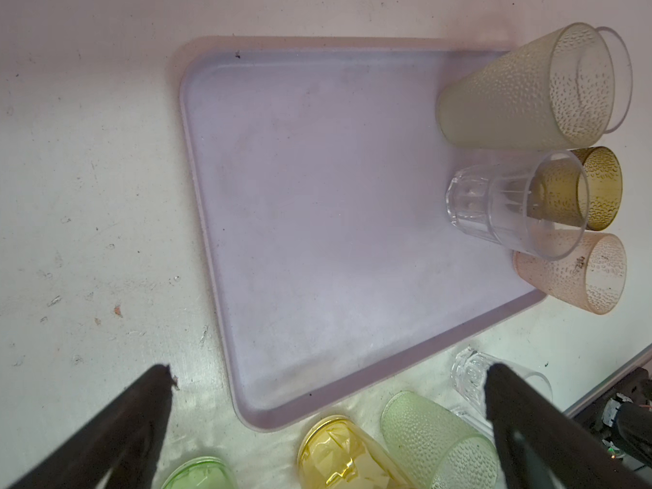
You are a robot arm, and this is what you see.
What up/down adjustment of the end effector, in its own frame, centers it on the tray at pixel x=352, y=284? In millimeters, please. Down by 101 millimeters
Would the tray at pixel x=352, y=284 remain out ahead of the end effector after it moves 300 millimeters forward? No
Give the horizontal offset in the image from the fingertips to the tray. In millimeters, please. Right by 23 millimeters
